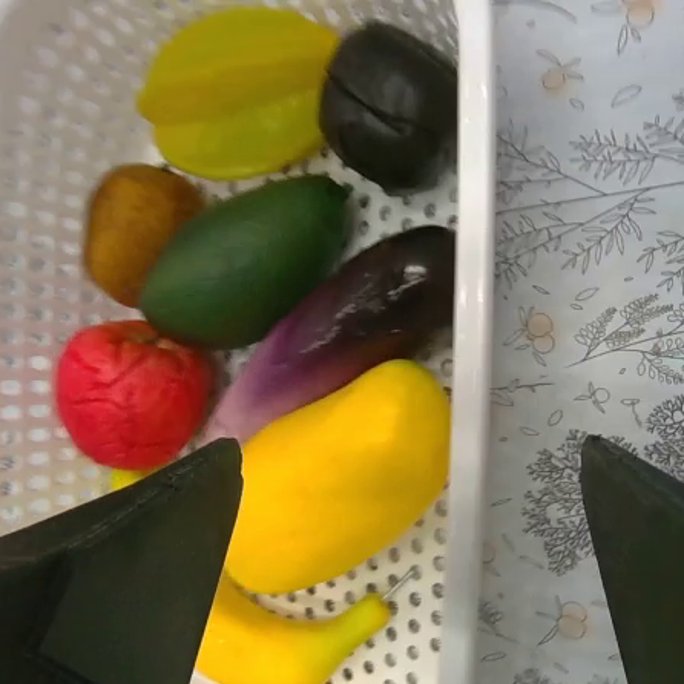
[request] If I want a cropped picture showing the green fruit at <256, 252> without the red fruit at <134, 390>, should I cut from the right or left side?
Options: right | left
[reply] left
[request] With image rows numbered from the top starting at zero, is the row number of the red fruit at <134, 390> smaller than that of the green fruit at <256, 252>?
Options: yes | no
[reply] no
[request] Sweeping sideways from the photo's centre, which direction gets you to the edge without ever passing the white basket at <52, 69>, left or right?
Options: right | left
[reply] right
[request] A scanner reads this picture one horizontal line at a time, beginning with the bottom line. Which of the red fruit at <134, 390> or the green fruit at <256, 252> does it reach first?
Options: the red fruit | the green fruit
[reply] the red fruit
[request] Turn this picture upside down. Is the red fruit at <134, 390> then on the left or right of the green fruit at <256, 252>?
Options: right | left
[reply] right
